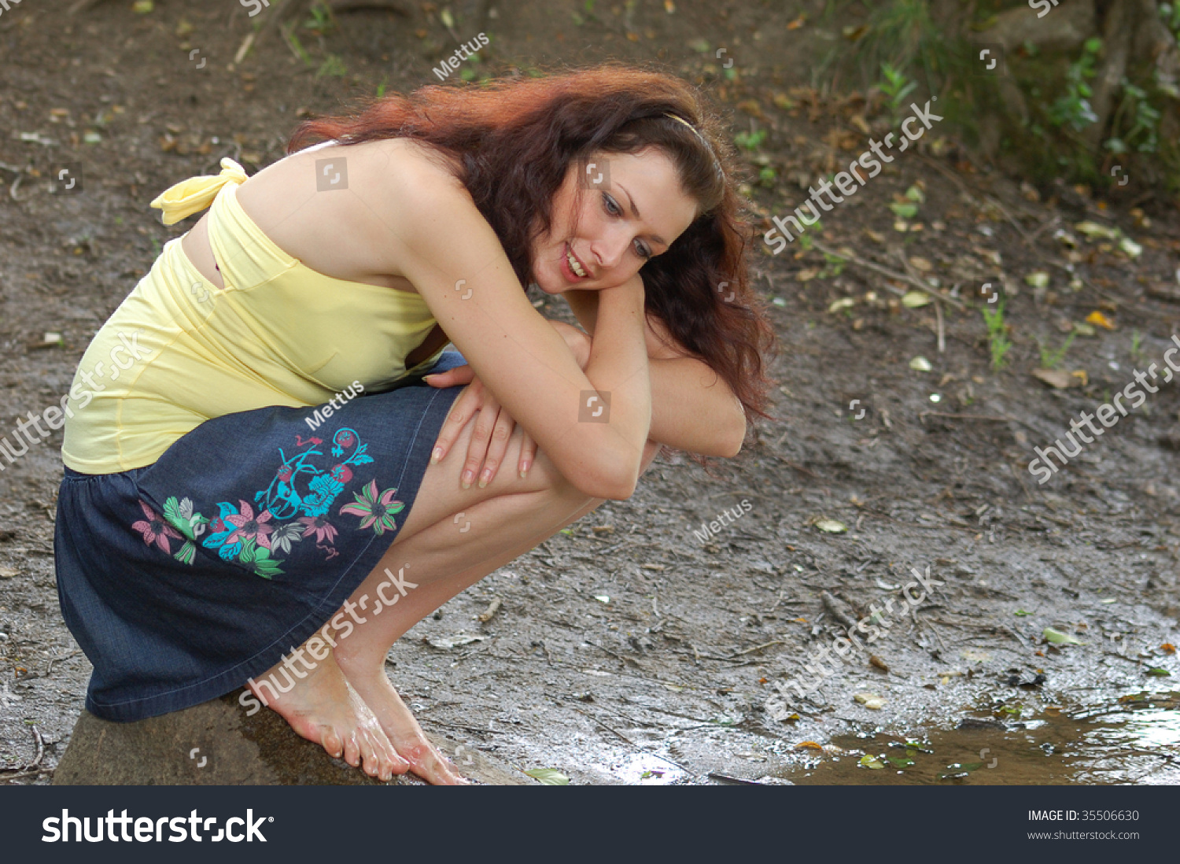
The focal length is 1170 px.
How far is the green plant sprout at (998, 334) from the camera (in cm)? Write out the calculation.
Endpoints: (989, 306), (997, 370)
Actual span: about 28.0 cm
Span in pixels = sqrt((997 - 989)^2 + (370 - 306)^2) = 64 px
Distance = focal length * actual span / span in pixels = 1170 * 28.0 / 64 = 511.9 cm
